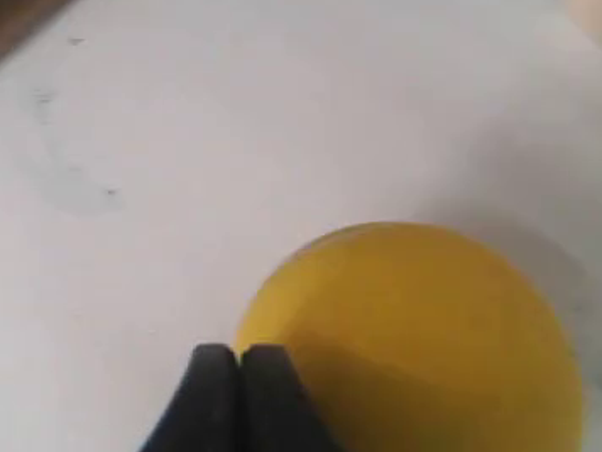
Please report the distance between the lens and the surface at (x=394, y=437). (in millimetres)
116
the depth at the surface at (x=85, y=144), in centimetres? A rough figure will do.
21
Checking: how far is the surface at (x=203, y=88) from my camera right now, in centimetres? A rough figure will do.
21
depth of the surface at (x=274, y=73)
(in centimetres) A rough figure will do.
21
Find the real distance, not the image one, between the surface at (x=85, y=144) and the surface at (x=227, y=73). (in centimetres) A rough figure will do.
4
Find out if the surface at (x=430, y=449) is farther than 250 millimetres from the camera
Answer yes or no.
no
